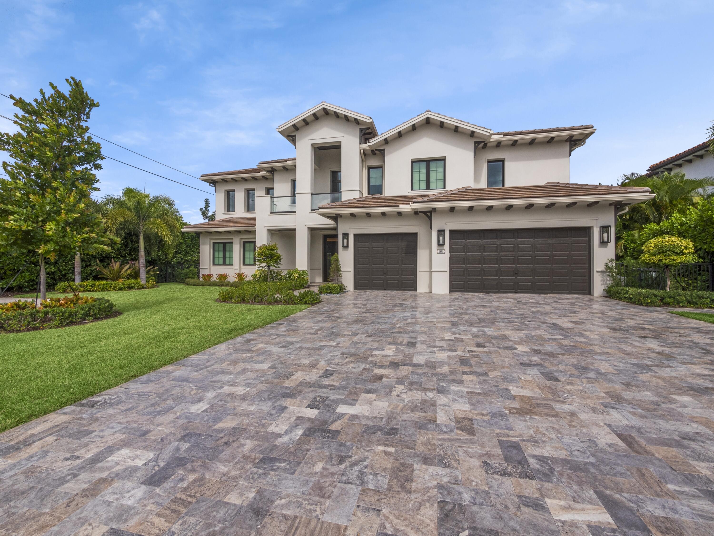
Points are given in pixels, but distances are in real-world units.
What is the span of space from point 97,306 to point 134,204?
1142 cm

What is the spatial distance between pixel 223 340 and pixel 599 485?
5826 mm

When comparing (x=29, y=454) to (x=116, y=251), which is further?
(x=116, y=251)

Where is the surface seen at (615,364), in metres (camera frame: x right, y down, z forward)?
(3.83, 1.43, 4.48)

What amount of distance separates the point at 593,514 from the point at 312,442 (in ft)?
6.60

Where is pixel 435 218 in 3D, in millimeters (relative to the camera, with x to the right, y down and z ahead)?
(3393, -2113, 12992)

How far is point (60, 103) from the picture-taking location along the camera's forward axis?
7.99 m

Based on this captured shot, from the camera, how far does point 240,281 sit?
59.7ft

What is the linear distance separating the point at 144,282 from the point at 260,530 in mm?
19970

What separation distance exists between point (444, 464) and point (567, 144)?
1649cm

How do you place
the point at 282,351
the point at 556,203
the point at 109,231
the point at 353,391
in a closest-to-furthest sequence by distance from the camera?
1. the point at 353,391
2. the point at 282,351
3. the point at 556,203
4. the point at 109,231

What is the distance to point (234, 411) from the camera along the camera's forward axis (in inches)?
125

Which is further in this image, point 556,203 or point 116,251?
point 116,251

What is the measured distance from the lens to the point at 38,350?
17.7 feet

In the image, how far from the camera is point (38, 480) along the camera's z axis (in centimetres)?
221

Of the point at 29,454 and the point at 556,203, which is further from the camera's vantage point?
the point at 556,203

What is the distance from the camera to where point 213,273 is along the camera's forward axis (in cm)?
2009

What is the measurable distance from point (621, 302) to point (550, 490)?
432 inches

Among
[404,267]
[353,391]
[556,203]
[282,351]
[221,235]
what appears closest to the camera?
[353,391]

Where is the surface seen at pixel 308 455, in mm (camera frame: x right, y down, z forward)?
(-395, 1525, 2465)

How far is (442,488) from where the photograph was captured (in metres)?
2.09

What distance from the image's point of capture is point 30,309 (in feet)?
24.9

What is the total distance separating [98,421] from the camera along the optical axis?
3.04 m
